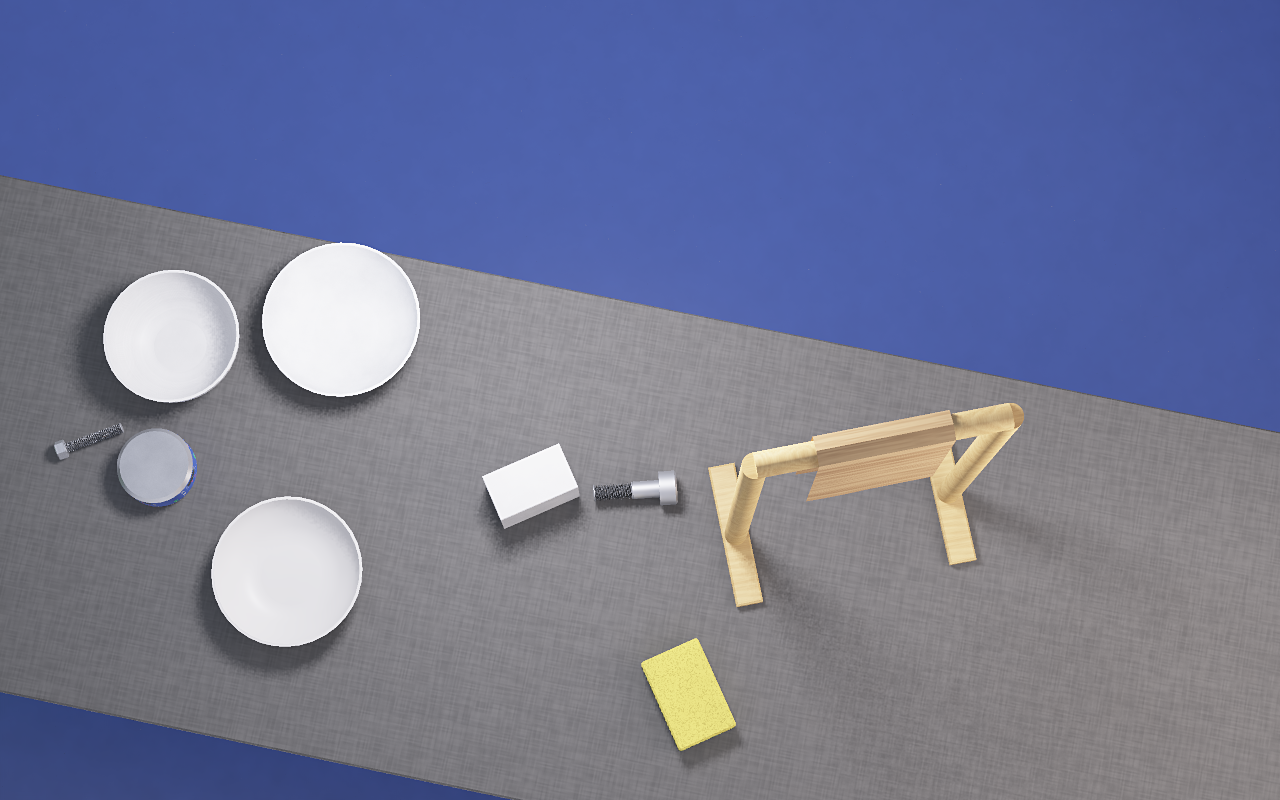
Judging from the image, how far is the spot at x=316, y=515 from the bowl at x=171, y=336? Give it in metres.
0.27
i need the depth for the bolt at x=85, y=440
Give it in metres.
2.66
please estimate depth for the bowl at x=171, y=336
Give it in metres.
2.70
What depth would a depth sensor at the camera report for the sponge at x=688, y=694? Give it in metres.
2.59
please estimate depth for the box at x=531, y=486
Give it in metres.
2.60
